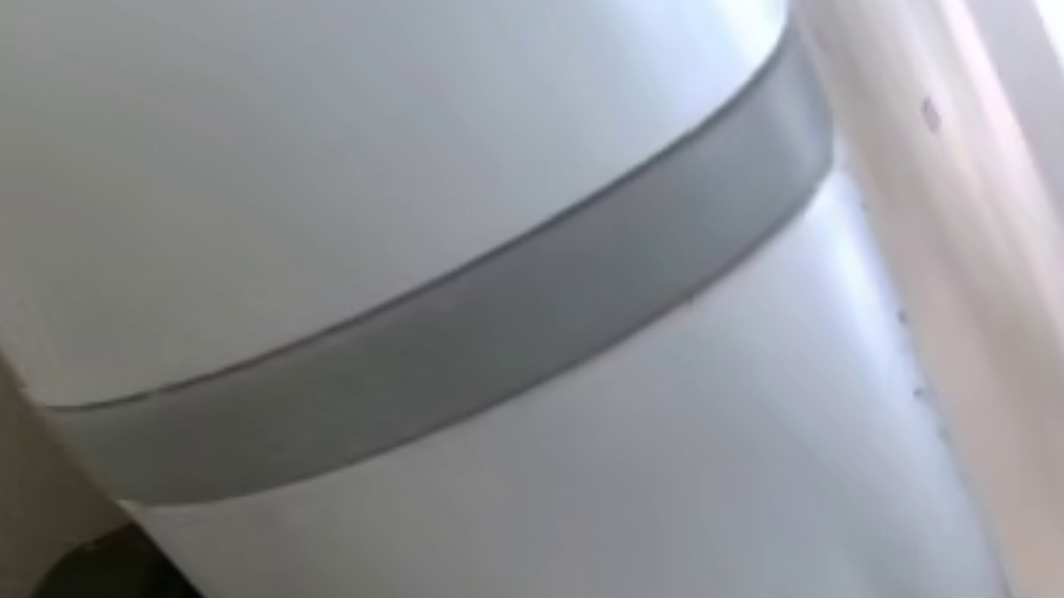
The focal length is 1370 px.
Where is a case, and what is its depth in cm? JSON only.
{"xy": [442, 309], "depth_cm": 6.5}
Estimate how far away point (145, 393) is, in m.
0.068
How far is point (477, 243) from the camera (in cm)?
6.4
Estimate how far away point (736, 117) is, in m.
0.070
